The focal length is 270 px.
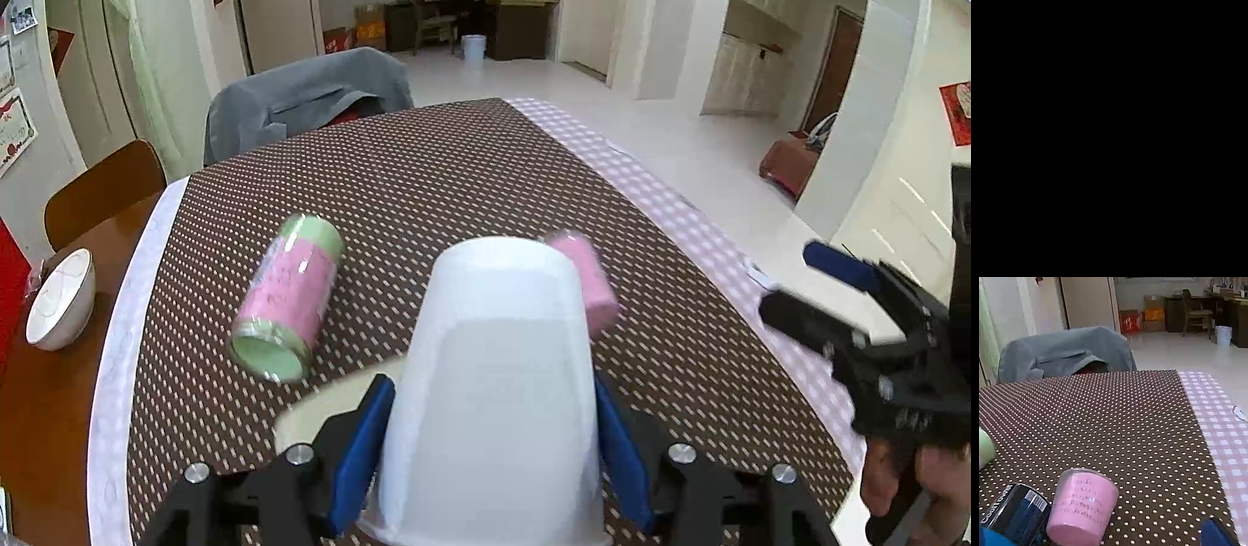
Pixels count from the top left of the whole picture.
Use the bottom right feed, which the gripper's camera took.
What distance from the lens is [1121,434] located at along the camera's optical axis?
17.15 inches

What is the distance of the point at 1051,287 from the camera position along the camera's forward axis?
2921 millimetres

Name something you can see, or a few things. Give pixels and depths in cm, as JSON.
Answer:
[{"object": "pink cup", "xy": [1083, 510], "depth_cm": 23.2}, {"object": "dark blue can", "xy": [1009, 534], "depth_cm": 20.7}]

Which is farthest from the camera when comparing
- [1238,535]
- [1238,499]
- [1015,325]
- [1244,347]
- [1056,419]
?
[1244,347]

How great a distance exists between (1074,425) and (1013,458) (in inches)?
5.00

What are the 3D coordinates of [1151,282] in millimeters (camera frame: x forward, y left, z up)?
(4338, -703, 2306)

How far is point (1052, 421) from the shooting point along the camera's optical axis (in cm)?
50.2

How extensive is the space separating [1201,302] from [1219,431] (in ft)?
13.989

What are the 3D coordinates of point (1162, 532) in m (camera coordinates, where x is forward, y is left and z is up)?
(0.260, -0.055, -0.126)

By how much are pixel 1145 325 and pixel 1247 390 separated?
8.760 feet

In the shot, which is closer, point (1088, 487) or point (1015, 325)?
point (1088, 487)

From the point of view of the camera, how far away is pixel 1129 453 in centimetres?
38.8

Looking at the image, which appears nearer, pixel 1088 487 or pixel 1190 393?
pixel 1088 487

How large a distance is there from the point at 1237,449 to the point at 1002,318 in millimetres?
2278

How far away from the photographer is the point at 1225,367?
2703mm

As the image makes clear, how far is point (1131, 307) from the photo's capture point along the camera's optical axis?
455.4cm

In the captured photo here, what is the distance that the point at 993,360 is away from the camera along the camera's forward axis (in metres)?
2.221

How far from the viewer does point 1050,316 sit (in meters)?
2.783
